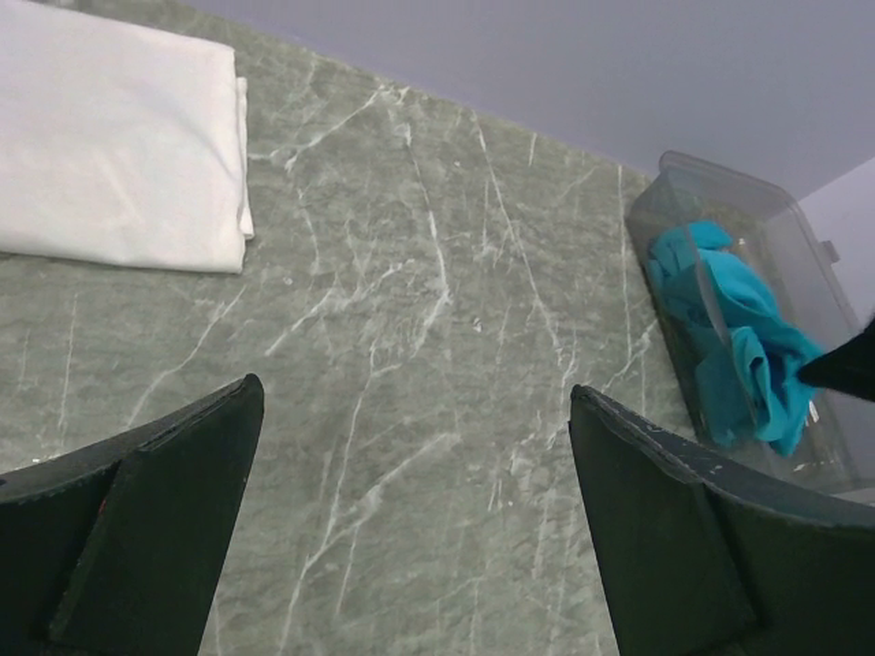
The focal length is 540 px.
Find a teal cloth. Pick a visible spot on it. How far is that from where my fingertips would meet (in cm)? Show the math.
Where the fingertips would meet: at (414, 395), depth: about 14.9 cm
Teal cloth: at (755, 368), depth: about 55.4 cm
Ahead = object depth - fingertip depth = 55.4 - 14.9 = 40.5 cm
Right of the fingertips: about 34.0 cm
Down from the fingertips: about 2.1 cm
Straight-line distance = sqrt(ahead^2 + right^2 + down^2) = sqrt(40.5^2 + 34.0^2 + 2.1^2) = 52.9 cm
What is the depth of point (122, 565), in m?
0.084
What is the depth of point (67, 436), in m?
0.316
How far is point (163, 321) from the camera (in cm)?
36.9
